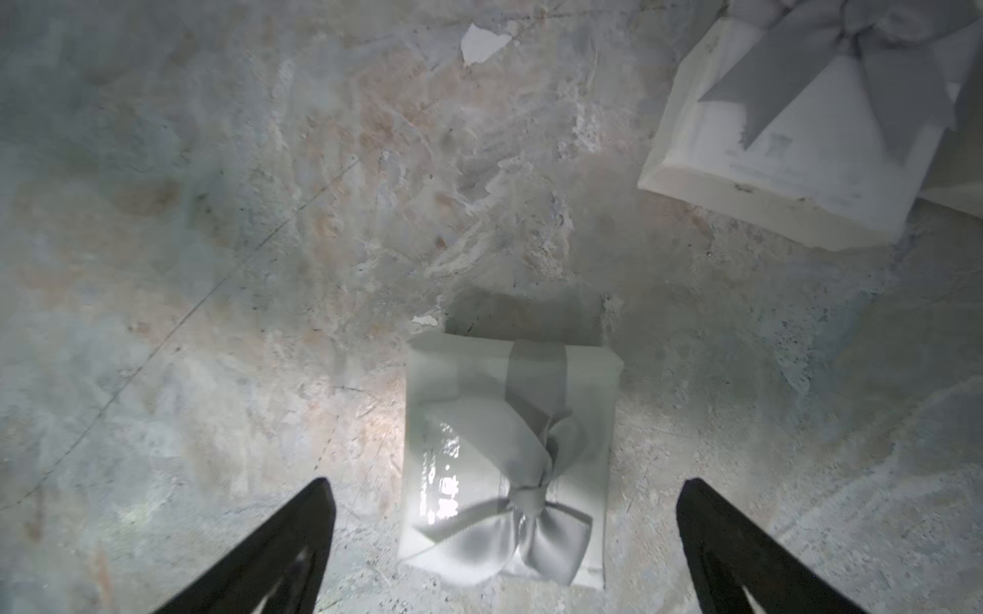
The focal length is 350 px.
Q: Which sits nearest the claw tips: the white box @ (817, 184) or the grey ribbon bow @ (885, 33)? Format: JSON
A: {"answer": "white box"}
